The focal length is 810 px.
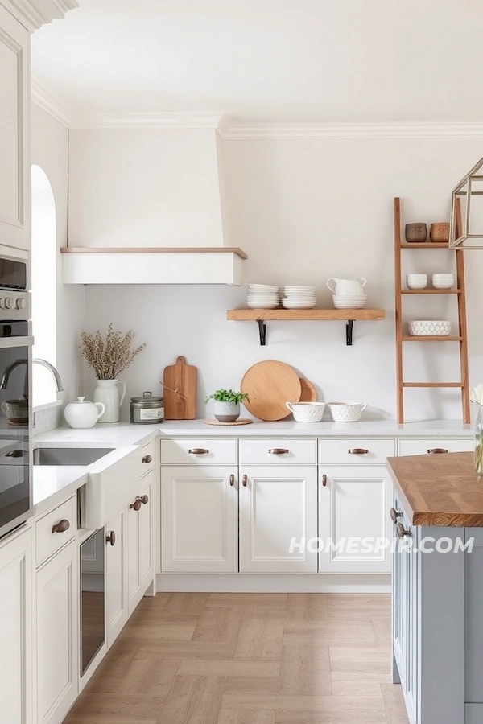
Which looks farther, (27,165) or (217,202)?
(217,202)

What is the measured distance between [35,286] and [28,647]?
238 centimetres

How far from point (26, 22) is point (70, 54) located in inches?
47.1

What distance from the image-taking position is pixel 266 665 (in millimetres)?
3436

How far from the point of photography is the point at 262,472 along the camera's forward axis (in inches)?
171

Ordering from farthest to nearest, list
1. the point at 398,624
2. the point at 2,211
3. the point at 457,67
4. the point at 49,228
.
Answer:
the point at 49,228, the point at 457,67, the point at 398,624, the point at 2,211

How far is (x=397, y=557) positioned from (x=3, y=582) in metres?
1.52

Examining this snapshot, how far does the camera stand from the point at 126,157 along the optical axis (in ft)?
14.7

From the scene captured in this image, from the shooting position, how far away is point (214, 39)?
10.8 feet

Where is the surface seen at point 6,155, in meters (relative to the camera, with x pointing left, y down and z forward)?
(0.65, -0.57, 2.23)

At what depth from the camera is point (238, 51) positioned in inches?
135

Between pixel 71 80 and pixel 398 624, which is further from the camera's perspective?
pixel 71 80

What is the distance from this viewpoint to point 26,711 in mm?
2340

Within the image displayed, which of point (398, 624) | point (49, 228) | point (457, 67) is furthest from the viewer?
point (49, 228)

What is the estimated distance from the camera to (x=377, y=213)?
473cm

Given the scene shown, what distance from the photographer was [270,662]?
3471 millimetres

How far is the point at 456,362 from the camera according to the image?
15.6 ft

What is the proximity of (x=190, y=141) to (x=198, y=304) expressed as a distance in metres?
0.94

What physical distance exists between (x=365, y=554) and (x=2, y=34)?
125 inches

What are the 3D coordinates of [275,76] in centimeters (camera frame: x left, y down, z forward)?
(-16, -133, 378)

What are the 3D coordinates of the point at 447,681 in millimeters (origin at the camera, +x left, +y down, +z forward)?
(-562, 874, 2213)

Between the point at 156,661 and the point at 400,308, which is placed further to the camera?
the point at 400,308

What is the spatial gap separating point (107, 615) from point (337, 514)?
1.52 metres
